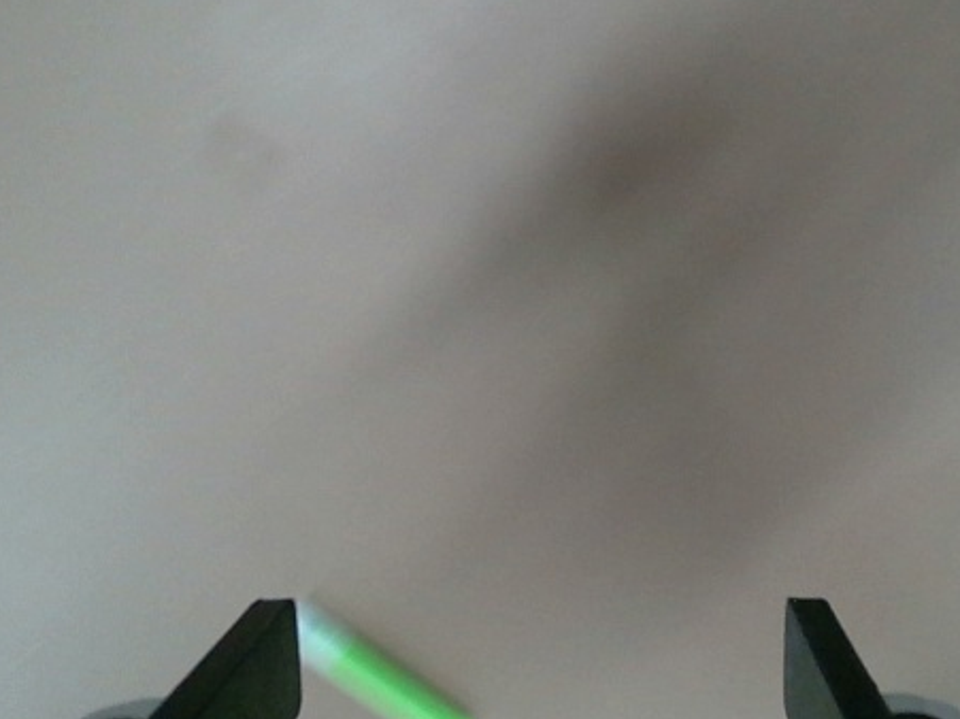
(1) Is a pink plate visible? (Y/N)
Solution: N
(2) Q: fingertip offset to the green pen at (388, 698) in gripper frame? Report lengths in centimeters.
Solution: 10.2 cm to the left / 17.4 cm down / 26.4 cm forward
